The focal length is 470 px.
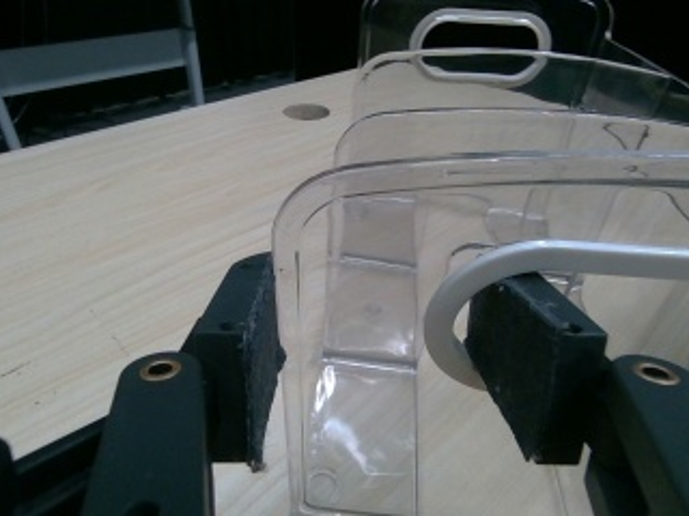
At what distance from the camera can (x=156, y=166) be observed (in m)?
0.385

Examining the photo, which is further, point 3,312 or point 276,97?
point 276,97

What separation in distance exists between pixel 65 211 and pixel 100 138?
12.7 cm

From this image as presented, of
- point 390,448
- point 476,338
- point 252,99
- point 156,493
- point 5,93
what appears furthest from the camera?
point 5,93

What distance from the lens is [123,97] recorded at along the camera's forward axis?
7.101ft

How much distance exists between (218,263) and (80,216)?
11.7 cm

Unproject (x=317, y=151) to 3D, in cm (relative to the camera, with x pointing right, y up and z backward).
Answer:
(-2.4, 9.6, -42.0)

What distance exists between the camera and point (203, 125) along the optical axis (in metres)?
0.457

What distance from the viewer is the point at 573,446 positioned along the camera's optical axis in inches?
2.86

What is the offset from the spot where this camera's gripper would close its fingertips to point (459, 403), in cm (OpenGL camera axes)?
(4.5, -5.9, -10.1)

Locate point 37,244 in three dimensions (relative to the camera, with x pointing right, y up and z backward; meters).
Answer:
(-0.197, 0.009, -0.294)

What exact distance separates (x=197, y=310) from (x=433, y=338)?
187 mm

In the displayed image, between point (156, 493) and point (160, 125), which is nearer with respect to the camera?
point (156, 493)

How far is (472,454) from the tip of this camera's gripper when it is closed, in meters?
0.120

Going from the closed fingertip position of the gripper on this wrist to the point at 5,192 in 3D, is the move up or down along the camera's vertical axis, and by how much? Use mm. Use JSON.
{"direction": "up", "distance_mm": 57}

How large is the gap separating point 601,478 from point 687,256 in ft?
0.143

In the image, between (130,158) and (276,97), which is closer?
(130,158)

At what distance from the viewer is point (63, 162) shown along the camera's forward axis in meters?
0.385

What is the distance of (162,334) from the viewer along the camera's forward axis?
239 millimetres

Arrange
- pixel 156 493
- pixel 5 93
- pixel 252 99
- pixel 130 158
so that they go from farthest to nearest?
pixel 5 93, pixel 252 99, pixel 130 158, pixel 156 493

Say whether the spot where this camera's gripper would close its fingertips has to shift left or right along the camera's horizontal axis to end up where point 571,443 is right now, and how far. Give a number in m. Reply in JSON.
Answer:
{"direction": "right", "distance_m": 0.028}

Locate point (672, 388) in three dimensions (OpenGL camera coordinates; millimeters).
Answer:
(43, -17, -62)

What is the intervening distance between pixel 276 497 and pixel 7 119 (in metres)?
1.979

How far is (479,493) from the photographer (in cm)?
18.2

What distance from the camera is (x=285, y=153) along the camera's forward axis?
1.360 feet

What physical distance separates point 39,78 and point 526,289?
2085 mm

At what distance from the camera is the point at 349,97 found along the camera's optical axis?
0.536m
